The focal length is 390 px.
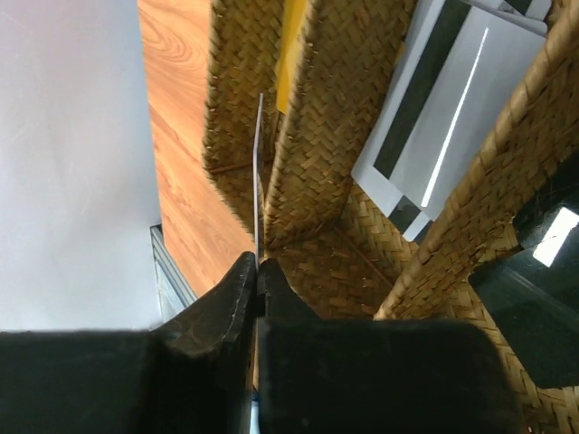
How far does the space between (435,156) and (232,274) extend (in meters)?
0.111

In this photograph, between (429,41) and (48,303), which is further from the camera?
(48,303)

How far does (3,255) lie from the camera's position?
61.1cm

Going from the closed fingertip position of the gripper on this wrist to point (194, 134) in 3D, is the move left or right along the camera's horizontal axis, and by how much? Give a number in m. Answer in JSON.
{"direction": "left", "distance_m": 0.098}

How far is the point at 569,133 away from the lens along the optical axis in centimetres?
13.0

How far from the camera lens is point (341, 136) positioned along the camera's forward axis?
0.668ft

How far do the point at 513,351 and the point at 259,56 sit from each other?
0.209 metres

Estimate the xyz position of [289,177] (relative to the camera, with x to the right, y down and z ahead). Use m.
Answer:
(0.000, -0.020, 0.202)

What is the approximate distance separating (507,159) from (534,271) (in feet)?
0.216

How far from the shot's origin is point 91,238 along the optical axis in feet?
2.252

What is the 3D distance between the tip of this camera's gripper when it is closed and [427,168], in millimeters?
93

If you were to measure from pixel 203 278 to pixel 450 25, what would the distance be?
1.553 feet

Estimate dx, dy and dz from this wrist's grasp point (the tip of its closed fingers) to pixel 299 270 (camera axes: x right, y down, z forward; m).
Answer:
(0.017, 0.014, 0.074)

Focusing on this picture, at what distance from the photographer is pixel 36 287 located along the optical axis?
0.675m

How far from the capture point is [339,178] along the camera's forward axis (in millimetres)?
228

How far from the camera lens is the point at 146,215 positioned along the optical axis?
72.8 centimetres

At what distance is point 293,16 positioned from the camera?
0.224 metres

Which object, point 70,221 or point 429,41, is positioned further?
point 70,221

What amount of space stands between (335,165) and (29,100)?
509 millimetres

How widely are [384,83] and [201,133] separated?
0.269 meters

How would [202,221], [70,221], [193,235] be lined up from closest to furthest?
[202,221] → [193,235] → [70,221]

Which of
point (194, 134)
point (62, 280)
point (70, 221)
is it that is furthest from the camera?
point (62, 280)

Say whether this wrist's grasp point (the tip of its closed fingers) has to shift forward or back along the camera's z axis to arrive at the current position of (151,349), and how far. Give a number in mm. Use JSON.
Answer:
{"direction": "back", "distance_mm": 113}

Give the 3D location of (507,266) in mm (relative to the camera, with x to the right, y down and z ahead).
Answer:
(91, 21, 165)

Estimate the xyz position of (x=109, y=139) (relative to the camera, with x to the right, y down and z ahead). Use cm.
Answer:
(-28.9, -12.5, 61.1)

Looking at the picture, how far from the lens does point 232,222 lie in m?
0.411

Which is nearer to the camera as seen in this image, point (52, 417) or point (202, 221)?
point (52, 417)
